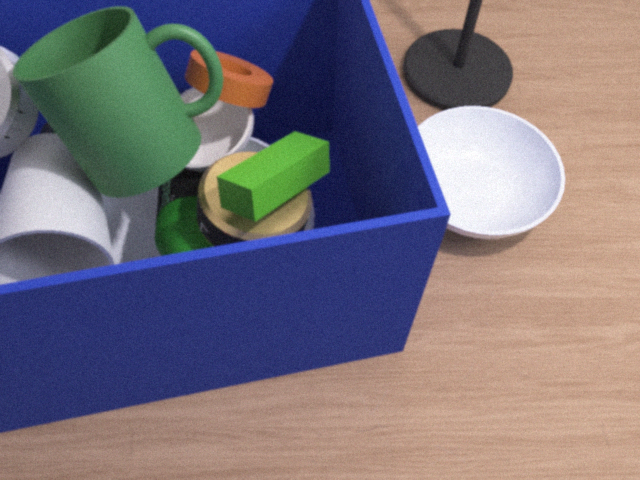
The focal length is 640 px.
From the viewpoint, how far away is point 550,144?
2.048 ft

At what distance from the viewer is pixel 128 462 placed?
51.0cm

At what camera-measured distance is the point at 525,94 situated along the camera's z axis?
0.720 meters

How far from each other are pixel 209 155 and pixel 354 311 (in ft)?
0.612

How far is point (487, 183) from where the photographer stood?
2.135 feet

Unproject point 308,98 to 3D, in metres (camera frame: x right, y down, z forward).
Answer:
(-0.011, -0.140, 0.635)

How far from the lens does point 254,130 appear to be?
658 mm

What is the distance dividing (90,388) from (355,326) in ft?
0.670

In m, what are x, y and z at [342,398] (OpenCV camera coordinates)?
(0.019, 0.133, 0.539)

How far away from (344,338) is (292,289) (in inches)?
4.34

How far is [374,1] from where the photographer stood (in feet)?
2.611

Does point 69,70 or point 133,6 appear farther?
point 133,6

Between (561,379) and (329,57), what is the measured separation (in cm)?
35.3

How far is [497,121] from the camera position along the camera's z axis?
65.2 cm

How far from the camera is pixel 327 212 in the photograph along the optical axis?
0.631 m

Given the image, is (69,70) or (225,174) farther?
(225,174)

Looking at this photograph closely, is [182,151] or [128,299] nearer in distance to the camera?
[128,299]
